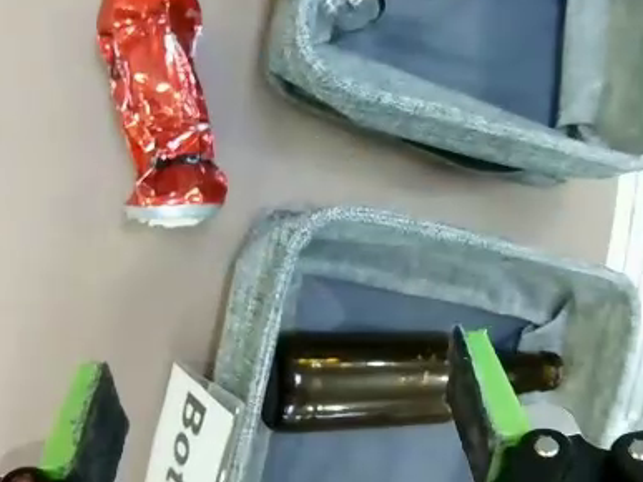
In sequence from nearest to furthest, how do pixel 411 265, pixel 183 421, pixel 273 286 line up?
pixel 273 286 < pixel 183 421 < pixel 411 265

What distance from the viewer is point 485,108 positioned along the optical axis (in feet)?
1.176

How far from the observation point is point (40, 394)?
1.013 ft

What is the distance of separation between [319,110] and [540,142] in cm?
12.7

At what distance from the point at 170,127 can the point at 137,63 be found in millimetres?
37

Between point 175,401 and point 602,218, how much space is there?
1.060 ft

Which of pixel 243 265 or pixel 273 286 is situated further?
pixel 243 265

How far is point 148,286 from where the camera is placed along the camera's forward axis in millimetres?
325

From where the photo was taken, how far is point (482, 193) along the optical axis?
0.385 metres

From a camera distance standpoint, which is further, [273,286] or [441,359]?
[441,359]

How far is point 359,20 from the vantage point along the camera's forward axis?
33.1cm

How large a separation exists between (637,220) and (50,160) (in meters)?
0.576

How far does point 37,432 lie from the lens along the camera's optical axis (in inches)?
12.14

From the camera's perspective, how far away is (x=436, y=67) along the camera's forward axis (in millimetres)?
363

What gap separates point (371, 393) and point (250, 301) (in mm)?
82

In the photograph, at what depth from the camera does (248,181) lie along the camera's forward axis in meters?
0.339

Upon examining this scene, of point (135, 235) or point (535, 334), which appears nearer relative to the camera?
point (135, 235)

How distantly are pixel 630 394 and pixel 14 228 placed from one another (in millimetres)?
626

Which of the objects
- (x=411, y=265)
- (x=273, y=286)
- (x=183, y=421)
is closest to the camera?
(x=273, y=286)

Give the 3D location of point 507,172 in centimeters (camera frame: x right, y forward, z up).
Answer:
(12.2, 38.0, 4.4)

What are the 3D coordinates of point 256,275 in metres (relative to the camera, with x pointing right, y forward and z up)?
(-0.031, 0.294, -0.017)

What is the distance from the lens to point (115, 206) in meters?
0.318

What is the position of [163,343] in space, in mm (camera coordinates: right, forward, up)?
(-88, 329, -58)
